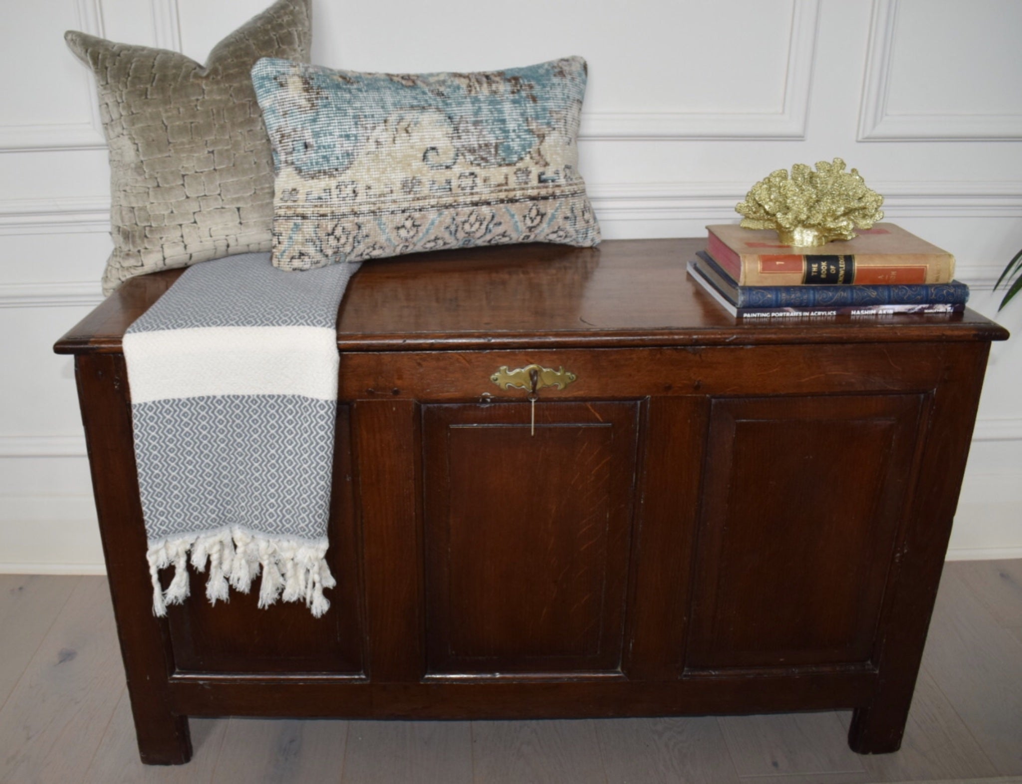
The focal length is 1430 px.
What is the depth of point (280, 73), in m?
1.873
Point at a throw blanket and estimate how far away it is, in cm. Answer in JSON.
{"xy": [237, 428], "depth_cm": 177.0}
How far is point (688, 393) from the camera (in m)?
1.803
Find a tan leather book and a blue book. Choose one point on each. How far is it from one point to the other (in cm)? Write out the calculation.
Tan leather book: pixel (829, 258), depth: about 181.5 cm
Blue book: pixel (829, 292), depth: about 181.2 cm
Offset across the image: about 4.3 cm
Depth offset = 181.5 - 181.2 = 0.3 cm
Distance = sqrt(offset across the image^2 + depth offset^2) = sqrt(4.3^2 + 0.3^2) = 4.3 cm
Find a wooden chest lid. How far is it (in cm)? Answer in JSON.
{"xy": [548, 303], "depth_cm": 185.4}
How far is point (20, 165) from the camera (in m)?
2.190
